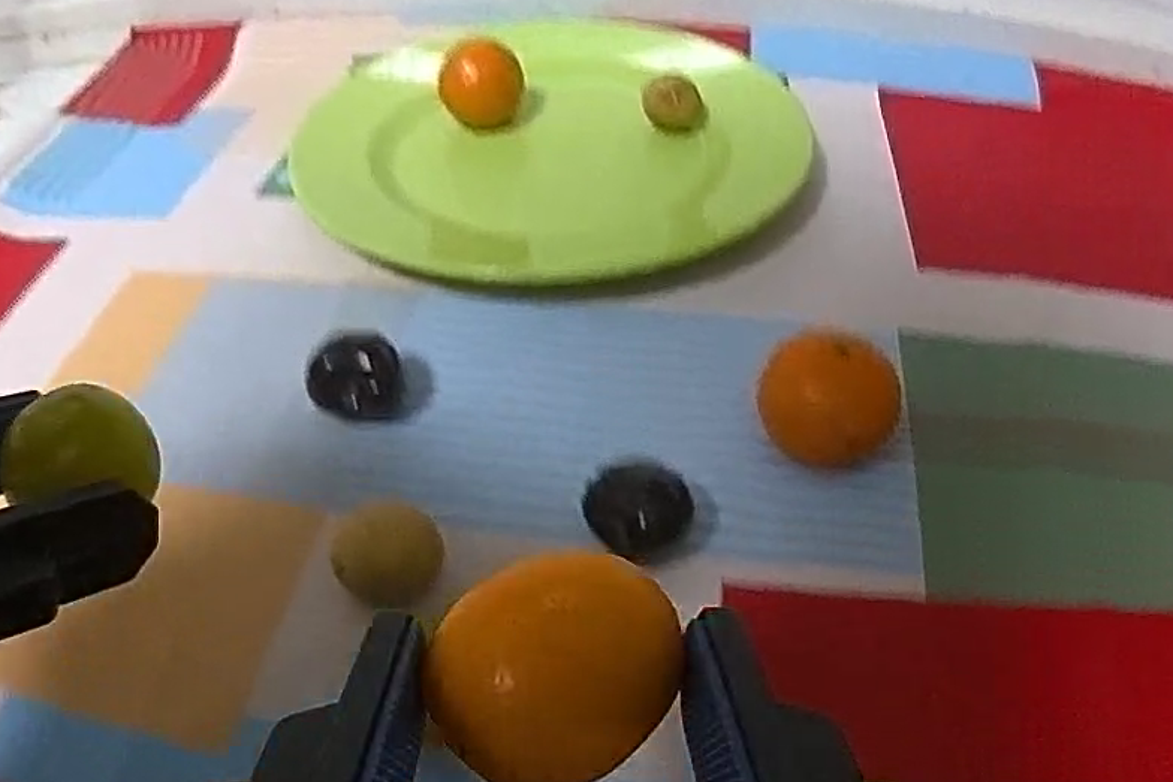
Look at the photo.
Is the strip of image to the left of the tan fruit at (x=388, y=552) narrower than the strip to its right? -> yes
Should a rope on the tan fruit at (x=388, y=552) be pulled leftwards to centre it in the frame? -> no
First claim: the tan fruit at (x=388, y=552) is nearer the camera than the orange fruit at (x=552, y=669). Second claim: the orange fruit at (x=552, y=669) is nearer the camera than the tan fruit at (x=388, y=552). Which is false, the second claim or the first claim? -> the first claim
